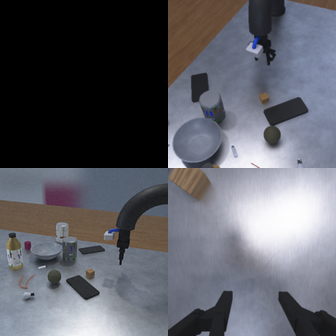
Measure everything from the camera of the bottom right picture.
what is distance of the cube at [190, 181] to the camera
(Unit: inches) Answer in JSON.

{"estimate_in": 4.8}

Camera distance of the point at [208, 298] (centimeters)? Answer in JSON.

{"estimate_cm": 17.7}

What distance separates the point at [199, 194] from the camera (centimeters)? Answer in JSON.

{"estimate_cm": 14.1}

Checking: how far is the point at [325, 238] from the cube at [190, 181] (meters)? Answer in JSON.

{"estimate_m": 0.187}

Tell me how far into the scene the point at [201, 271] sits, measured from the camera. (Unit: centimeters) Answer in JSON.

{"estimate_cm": 16.9}

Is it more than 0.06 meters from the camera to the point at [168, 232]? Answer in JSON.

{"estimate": true}

